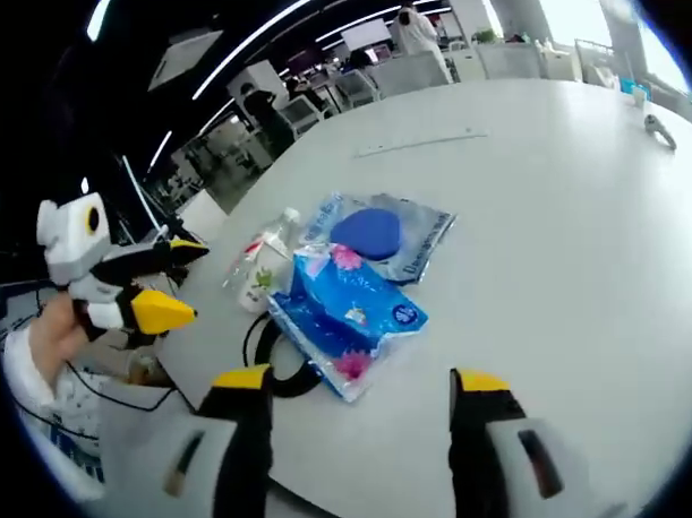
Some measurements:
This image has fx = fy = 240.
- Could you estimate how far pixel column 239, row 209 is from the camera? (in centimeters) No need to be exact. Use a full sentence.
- Seen from the camera, pixel column 239, row 209 lies at a depth of 69 cm.
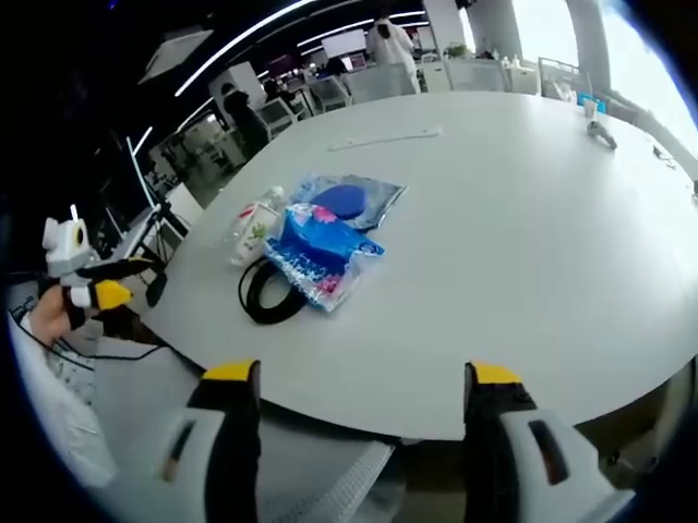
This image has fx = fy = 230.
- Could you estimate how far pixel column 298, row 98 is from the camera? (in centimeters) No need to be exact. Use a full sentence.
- Seen from the camera, pixel column 298, row 98 lies at a depth of 241 cm.
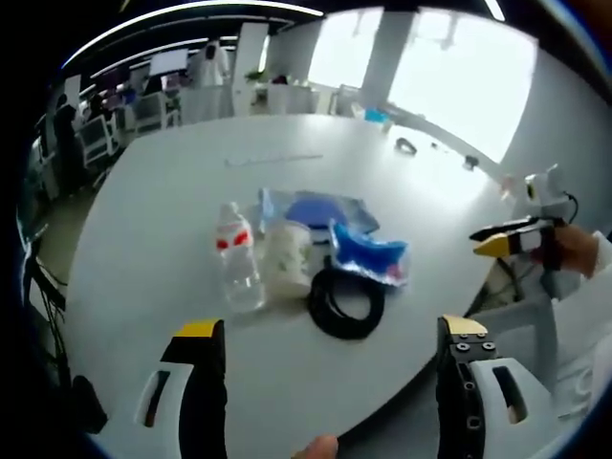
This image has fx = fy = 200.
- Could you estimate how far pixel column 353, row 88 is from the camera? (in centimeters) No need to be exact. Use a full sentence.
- Seen from the camera, pixel column 353, row 88 lies at a depth of 161 cm.
